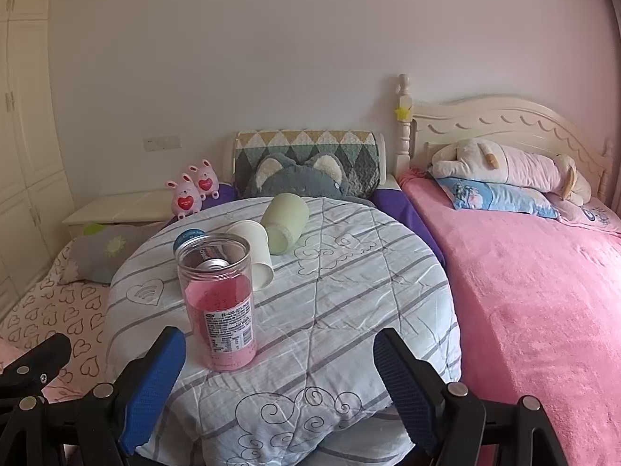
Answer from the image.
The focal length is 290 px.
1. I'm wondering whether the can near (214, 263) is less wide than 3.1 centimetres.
no
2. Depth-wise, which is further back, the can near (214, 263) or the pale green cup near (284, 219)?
the pale green cup
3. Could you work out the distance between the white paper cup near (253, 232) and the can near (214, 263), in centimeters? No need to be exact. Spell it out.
eighteen centimetres
